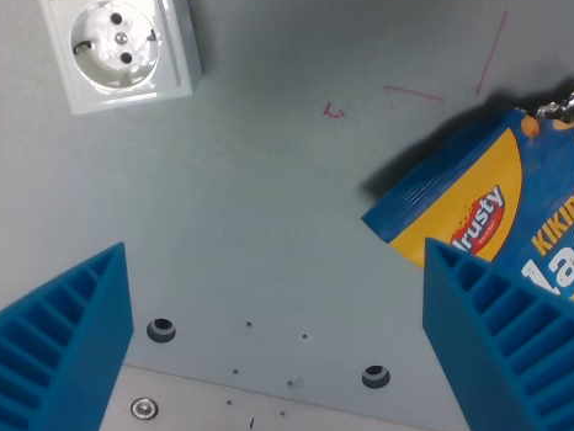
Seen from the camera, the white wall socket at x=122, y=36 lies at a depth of 14.4 in.
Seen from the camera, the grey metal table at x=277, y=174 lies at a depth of 17.0 in.
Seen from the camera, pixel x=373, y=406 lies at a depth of 19.7 in.
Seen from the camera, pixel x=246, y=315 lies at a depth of 18.5 in.
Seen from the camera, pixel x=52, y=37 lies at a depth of 14.2 in.
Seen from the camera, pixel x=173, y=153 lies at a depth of 16.7 in.
